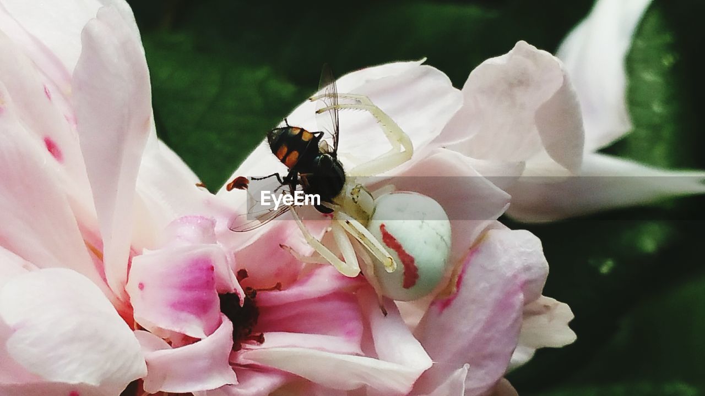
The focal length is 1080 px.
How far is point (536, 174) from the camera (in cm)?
7.0
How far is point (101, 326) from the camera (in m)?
0.06
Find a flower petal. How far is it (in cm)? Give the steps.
Position in the image: (113, 130)
Edges: (109, 9), (118, 295)
Size in pixels = √((118 − 109)² + (295 − 9)²) = 286 px
Actual size ≈ 1.5 cm
Depth = focal length × actual size / size in pixels = 1080 × 1.5 / 286 = 5.7 cm
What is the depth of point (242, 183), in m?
0.06
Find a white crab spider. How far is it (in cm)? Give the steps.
Position in the image: (384, 223)
Edges: (349, 94), (405, 300)
Size in pixels = √((405 − 349)² + (300 − 94)²) = 213 px
Actual size ≈ 1.2 cm
Depth = focal length × actual size / size in pixels = 1080 × 1.2 / 213 = 6.1 cm
